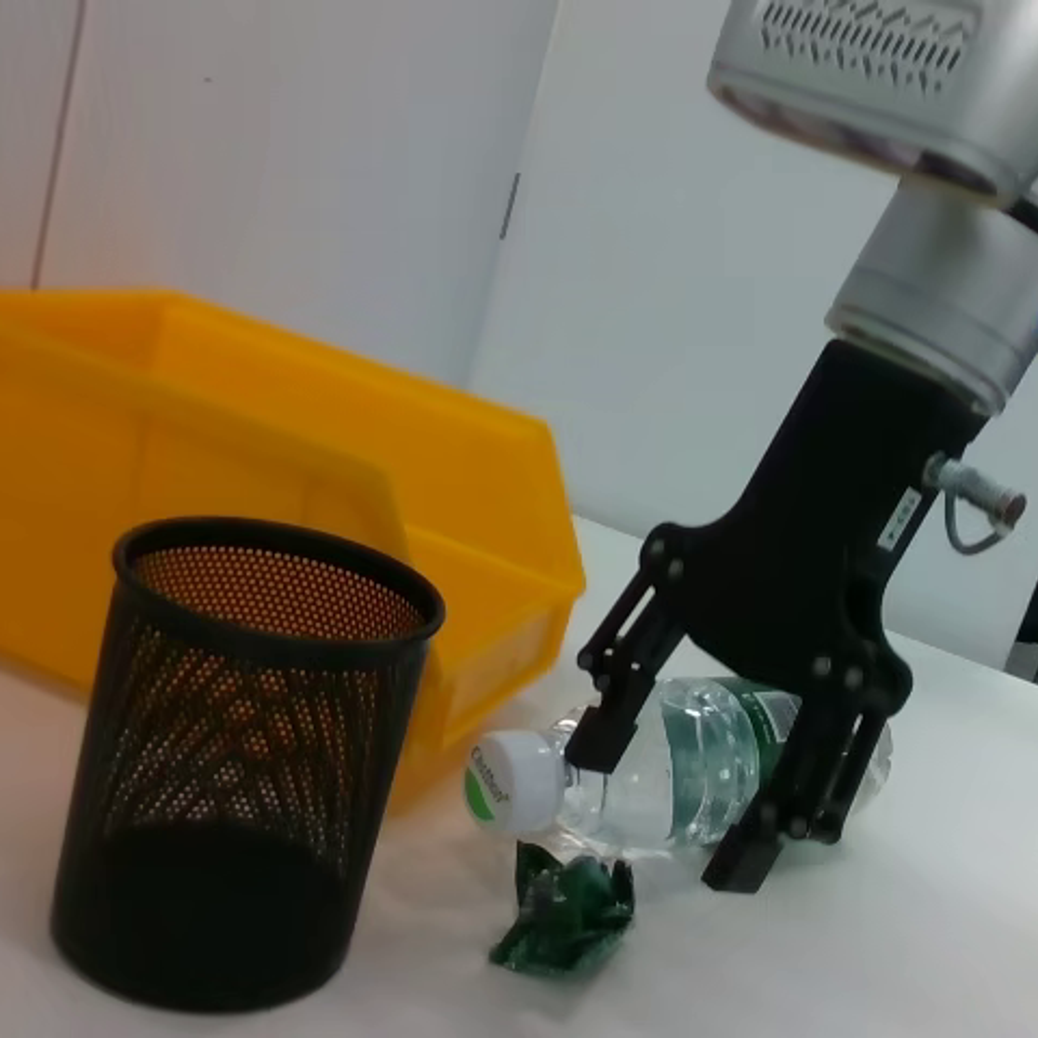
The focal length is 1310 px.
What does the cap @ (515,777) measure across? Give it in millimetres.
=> Roughly 32 millimetres.
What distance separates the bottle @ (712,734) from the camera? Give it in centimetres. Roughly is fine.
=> That's 46 centimetres.
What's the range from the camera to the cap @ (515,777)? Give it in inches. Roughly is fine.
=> Looks like 16 inches.
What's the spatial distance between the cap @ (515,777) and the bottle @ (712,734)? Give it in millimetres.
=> I get 78 millimetres.
